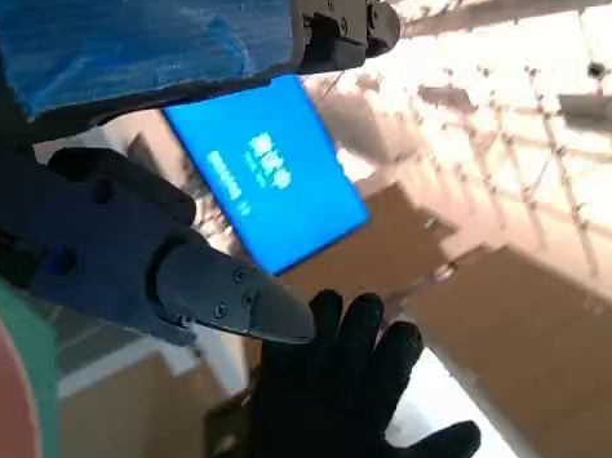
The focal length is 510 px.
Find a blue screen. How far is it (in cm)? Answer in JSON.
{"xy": [273, 174], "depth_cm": 129.5}
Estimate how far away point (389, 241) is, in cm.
373.0
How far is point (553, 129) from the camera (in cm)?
339.1
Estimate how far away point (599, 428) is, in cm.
187.1
